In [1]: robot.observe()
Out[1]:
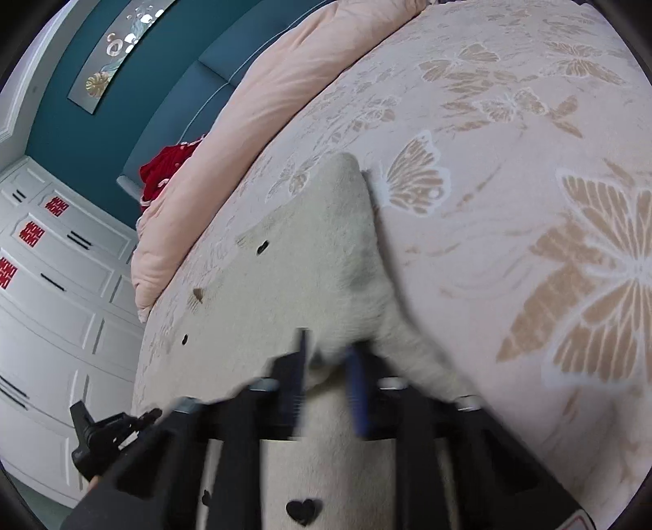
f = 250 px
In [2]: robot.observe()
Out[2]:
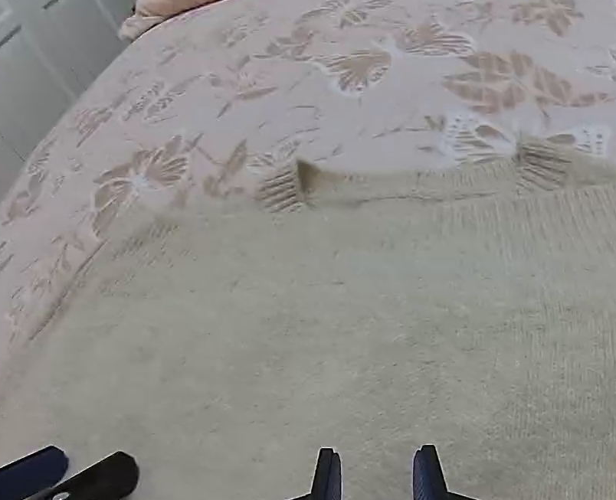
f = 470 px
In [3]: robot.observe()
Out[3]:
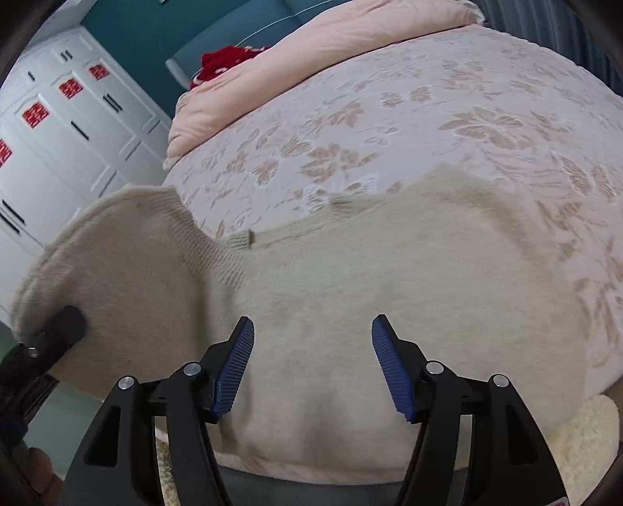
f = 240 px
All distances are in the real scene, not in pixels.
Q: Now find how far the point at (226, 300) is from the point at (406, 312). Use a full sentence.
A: The distance separating the point at (406, 312) and the point at (226, 300) is roughly 8.2 inches.
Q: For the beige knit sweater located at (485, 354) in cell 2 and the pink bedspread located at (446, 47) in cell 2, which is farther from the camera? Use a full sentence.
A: Of the two, the beige knit sweater located at (485, 354) in cell 2 and the pink bedspread located at (446, 47) in cell 2, the farther is the pink bedspread.
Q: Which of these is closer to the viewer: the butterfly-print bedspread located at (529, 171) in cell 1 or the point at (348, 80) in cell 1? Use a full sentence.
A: Measured from the camera, the closer of the butterfly-print bedspread located at (529, 171) in cell 1 and the point at (348, 80) in cell 1 is the butterfly-print bedspread located at (529, 171) in cell 1.
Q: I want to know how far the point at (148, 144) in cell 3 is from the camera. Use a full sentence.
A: The point at (148, 144) in cell 3 is at a depth of 57.3 inches.
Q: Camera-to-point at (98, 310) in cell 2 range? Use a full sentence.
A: The camera is separated from the point at (98, 310) in cell 2 by 11.1 inches.
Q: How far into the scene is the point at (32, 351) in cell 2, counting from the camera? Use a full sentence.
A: Measured from the camera, the point at (32, 351) in cell 2 is 11.5 inches away.
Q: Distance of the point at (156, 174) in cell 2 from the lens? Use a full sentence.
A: The z-distance from the camera to the point at (156, 174) in cell 2 is 17.5 inches.
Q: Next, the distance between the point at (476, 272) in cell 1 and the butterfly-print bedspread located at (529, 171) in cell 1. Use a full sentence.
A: Going straight from the point at (476, 272) in cell 1 to the butterfly-print bedspread located at (529, 171) in cell 1 covers 3.2 inches.
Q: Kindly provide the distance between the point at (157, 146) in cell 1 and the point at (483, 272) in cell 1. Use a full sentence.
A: Measured point to point, the point at (157, 146) in cell 1 and the point at (483, 272) in cell 1 are 71.1 inches apart.
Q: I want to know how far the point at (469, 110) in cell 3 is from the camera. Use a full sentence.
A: The distance from the camera to the point at (469, 110) in cell 3 is 11.3 inches.
